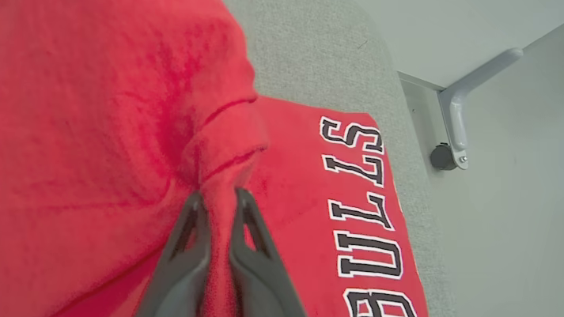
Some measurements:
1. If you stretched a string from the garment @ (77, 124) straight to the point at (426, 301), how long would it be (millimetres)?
290
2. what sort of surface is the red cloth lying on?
a grey fabric-covered surface
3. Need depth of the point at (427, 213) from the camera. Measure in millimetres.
354
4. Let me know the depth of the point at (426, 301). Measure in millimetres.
316
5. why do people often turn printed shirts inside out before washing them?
it helps protect the print from rubbing and fading in the wash.
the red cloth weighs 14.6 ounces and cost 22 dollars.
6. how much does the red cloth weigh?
the red cloth weighs 14.6 ounces.
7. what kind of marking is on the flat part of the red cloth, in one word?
letters
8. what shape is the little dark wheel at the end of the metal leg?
round, like a small disc
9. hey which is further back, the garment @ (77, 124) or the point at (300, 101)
point at (300, 101)
